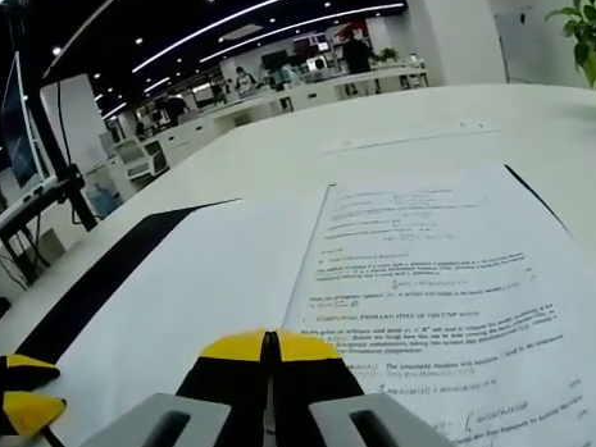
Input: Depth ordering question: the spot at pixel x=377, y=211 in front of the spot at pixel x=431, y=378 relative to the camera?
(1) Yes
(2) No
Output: 2
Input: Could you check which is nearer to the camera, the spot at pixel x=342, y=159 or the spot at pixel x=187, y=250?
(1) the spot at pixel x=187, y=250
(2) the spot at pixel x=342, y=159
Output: 1
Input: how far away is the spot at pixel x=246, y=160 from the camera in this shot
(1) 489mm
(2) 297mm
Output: 1
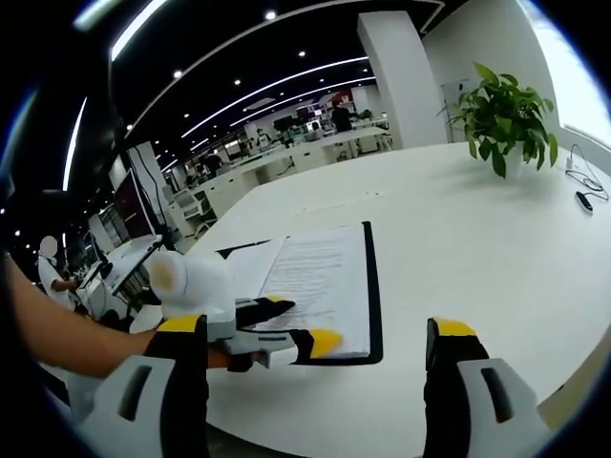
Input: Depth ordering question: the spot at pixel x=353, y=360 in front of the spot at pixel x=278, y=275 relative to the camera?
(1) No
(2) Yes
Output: 2
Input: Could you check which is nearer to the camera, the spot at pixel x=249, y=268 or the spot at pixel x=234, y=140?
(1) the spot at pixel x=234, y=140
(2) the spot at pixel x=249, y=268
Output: 2
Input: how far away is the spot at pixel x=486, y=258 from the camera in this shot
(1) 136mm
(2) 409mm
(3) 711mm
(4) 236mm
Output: 4
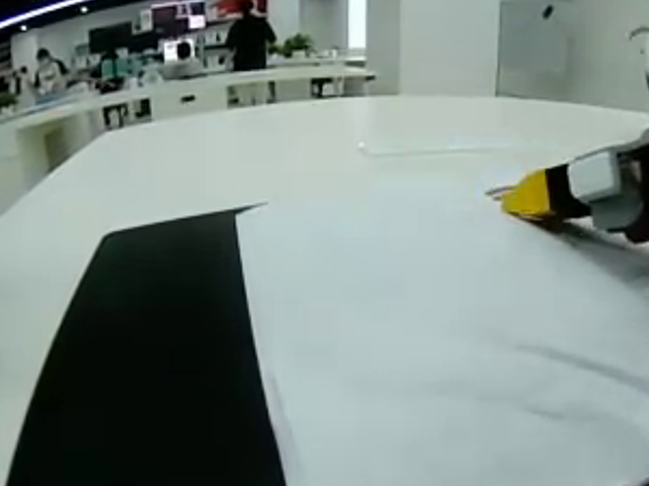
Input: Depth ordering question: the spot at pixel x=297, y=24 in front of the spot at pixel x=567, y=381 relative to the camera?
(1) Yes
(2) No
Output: 2
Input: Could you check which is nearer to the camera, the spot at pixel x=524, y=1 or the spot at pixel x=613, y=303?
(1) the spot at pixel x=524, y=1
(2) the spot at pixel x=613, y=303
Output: 2
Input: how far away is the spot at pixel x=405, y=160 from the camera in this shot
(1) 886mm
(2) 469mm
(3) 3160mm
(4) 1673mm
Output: 2
